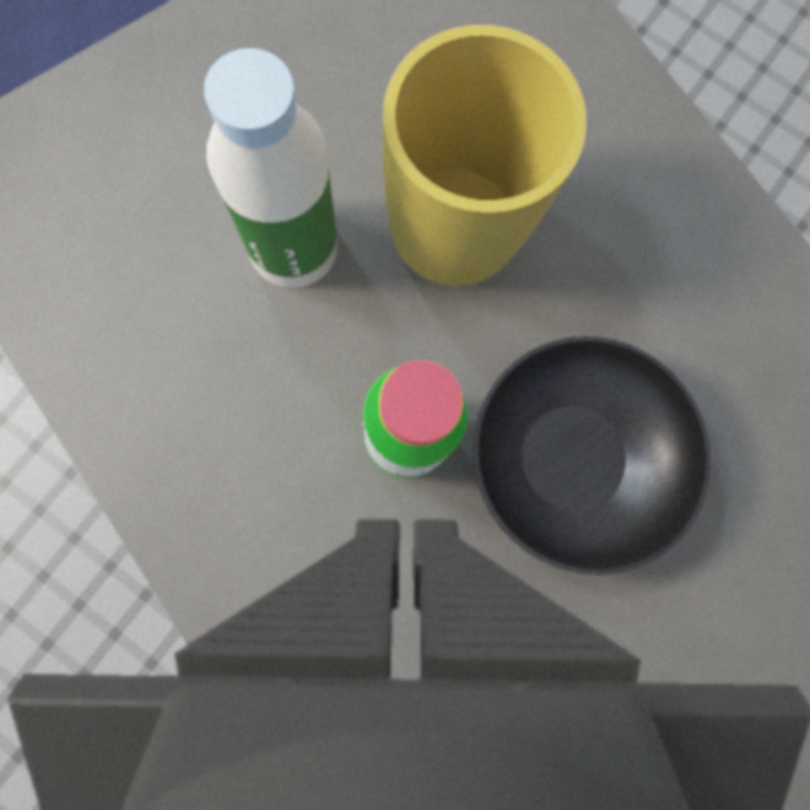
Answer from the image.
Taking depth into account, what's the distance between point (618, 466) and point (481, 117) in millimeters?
187

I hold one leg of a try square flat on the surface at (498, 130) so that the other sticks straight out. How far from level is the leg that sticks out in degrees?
4

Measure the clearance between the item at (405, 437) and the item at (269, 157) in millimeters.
74

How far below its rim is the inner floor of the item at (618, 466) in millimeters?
30

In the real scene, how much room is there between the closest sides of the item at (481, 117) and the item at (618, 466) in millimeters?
46

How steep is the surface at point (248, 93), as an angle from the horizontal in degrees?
0

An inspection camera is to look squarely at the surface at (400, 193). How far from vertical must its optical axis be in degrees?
89

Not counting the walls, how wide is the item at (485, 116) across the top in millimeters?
72

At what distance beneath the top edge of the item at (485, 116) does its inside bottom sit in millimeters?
100

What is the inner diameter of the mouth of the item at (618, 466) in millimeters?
108

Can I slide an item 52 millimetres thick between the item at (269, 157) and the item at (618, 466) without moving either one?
Yes

